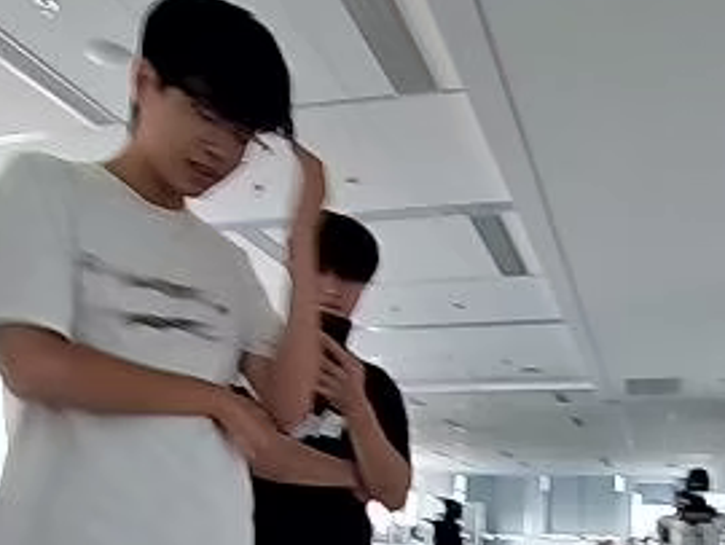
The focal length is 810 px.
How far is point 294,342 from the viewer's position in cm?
118.9

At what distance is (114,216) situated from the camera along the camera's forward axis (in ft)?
3.562

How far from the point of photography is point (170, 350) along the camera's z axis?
1071mm

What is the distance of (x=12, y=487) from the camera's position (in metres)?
0.985

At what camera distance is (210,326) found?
1.112 metres

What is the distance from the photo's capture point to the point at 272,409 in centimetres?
116.8

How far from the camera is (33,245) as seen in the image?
1.024 metres

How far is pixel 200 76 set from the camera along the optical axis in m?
1.103
